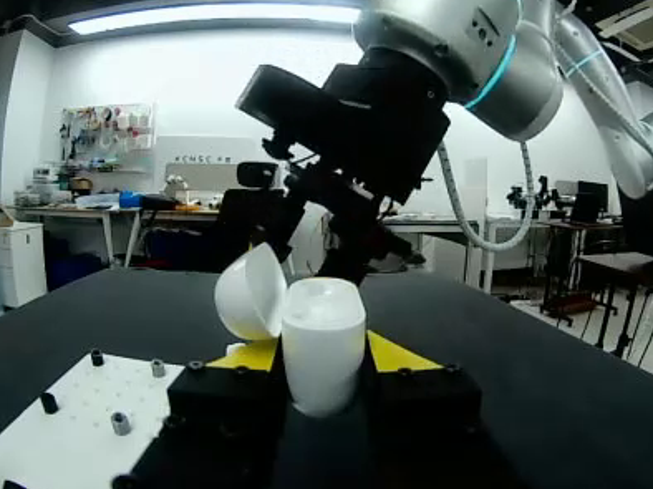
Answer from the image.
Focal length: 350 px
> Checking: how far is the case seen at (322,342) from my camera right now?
0.4 ft
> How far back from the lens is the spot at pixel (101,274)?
1.8 ft
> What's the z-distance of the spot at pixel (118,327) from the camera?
1.1 ft
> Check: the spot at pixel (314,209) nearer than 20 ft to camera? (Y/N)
Y
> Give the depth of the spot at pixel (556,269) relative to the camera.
9.2 ft
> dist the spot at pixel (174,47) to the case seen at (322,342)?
11.8 ft
